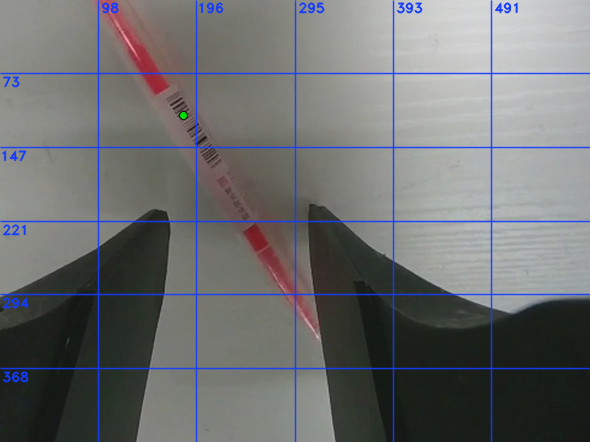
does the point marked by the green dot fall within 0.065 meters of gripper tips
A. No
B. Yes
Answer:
B
